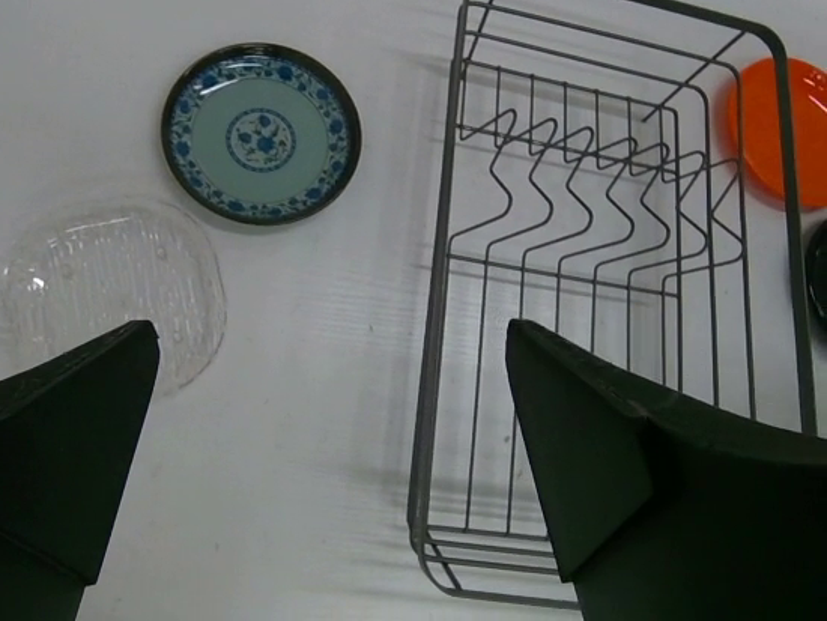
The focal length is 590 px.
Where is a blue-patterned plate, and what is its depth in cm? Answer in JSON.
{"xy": [260, 124], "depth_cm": 45.9}
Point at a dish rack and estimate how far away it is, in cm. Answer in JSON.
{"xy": [602, 218], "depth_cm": 49.5}
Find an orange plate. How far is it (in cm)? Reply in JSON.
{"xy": [805, 75], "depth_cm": 56.4}
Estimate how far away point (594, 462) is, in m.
0.097
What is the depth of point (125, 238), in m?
0.422
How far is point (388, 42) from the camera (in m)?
0.499
